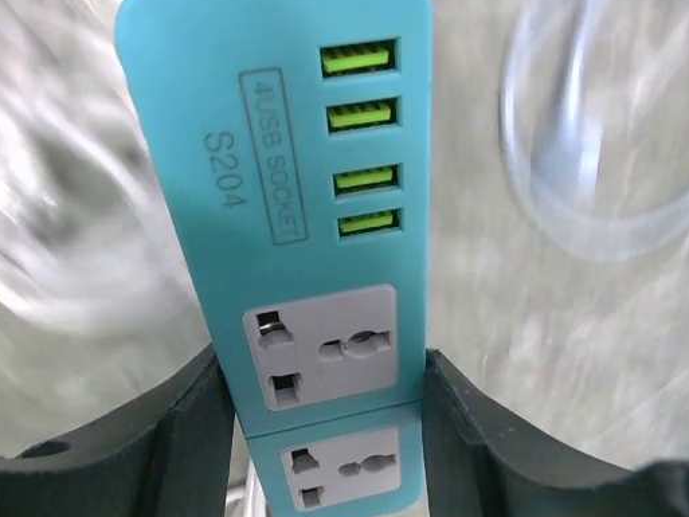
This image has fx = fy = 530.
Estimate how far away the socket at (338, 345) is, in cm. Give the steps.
Real size ≈ 3.4 cm
Edges: (254, 362), (397, 335)
Apparent size = sqrt((397 - 254)^2 + (362 - 335)^2) = 146 px
Distance = focal length * real size / apparent size = 530 * 3.4 / 146 = 12.3 cm
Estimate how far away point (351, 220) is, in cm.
10.6
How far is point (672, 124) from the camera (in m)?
0.338
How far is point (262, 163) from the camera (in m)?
0.092
